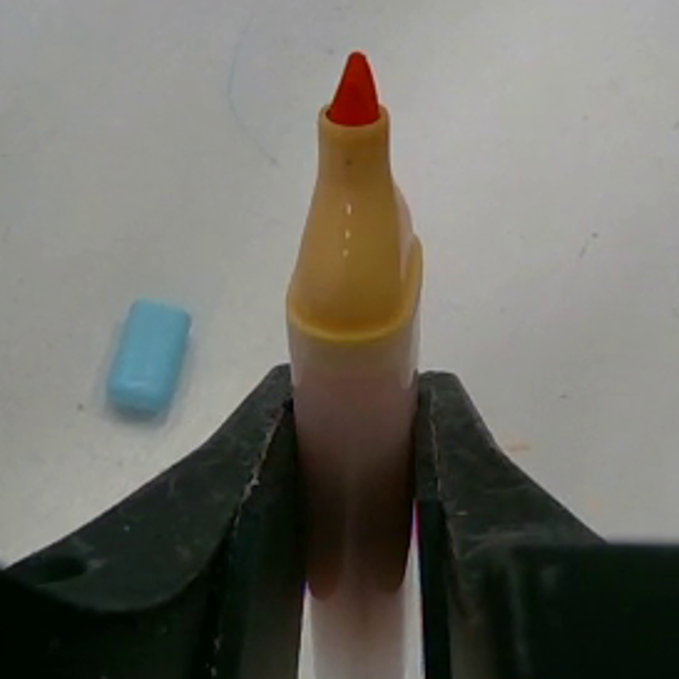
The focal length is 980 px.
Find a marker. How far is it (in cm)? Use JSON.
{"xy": [356, 274], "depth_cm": 10.4}
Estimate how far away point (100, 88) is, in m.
0.438
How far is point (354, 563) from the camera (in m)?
0.130
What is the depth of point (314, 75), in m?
0.475
